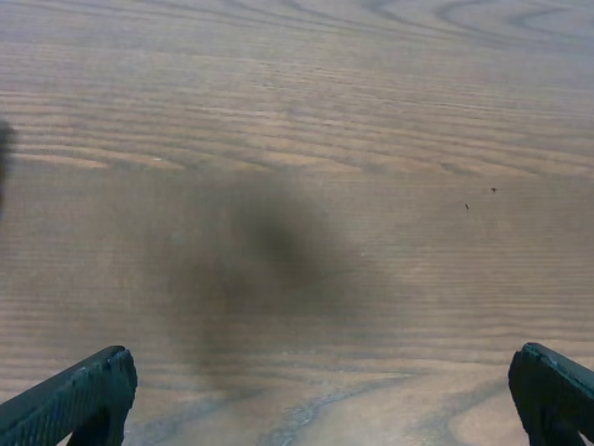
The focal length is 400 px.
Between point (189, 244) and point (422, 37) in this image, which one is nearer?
point (189, 244)

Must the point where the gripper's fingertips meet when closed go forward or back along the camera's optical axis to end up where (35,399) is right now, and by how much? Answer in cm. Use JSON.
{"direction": "back", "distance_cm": 2.6}

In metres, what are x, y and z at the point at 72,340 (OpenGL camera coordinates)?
(-0.154, -0.081, -0.286)

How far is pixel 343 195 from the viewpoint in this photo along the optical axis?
1.179 feet

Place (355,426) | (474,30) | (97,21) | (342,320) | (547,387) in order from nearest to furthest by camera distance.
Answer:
(547,387)
(355,426)
(342,320)
(97,21)
(474,30)

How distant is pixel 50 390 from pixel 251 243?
260mm

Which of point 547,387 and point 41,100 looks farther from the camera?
point 41,100

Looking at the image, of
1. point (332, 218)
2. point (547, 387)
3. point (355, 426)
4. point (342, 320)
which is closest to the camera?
point (547, 387)

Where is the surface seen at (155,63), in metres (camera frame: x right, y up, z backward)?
(-0.140, 0.159, -0.409)

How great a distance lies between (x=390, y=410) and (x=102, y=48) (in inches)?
16.66

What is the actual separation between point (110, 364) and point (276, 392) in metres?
0.214

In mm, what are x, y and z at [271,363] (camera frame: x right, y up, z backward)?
(-18, -101, -290)

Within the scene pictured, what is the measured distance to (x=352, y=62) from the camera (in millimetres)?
438

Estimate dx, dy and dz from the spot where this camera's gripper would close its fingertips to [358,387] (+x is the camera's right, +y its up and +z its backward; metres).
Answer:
(0.039, -0.085, -0.192)

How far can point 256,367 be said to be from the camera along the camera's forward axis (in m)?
0.288

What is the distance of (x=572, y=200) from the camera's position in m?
0.383

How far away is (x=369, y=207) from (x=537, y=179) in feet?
0.610

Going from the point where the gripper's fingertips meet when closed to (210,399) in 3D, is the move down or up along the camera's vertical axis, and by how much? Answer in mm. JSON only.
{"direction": "down", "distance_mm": 86}

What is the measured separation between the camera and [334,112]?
0.403m

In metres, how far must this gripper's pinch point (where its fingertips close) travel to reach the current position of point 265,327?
0.212

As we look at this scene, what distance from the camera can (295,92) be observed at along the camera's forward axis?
1.343 feet

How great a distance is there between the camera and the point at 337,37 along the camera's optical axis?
0.454 m

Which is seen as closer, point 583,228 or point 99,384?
point 99,384

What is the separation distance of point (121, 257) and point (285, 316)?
5.23 inches

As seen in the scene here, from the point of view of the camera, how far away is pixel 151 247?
1.054 ft

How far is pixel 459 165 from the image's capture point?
0.388 m

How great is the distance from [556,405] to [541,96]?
477 millimetres
